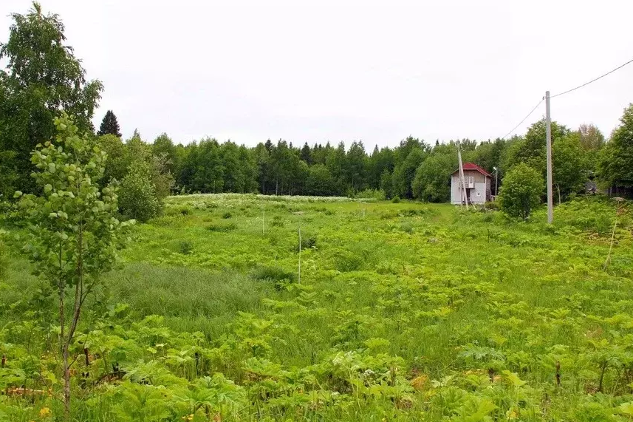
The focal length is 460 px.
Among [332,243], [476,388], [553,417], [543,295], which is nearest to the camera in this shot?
[553,417]

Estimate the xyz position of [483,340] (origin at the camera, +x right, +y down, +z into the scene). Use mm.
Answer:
(2517, 1952, 7054)

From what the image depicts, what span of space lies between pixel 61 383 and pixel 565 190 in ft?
157

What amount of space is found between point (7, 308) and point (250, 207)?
3109 centimetres

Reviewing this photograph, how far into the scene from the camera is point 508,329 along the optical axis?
7.71m

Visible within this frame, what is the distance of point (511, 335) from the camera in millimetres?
7305

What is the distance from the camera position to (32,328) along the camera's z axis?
700cm

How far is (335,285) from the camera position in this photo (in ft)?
36.6

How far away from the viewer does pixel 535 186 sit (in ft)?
81.5

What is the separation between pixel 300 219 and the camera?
28825mm

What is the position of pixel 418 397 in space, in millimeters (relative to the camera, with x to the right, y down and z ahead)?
(1040, 1903, 4772)

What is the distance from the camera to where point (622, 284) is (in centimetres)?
1151

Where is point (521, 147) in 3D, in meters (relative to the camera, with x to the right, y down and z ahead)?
(20.99, -6.50, 47.61)

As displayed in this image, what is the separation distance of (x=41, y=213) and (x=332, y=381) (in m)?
3.56

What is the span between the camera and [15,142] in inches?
824

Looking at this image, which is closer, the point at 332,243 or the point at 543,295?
the point at 543,295

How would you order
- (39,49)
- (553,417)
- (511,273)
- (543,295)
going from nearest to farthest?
(553,417), (543,295), (511,273), (39,49)

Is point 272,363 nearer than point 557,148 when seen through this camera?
Yes

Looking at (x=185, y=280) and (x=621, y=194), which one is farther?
(x=621, y=194)

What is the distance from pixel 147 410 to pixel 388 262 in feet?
35.4

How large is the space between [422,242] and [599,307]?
32.0ft

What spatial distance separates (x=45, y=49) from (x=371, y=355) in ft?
75.7

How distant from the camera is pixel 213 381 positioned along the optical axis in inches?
177
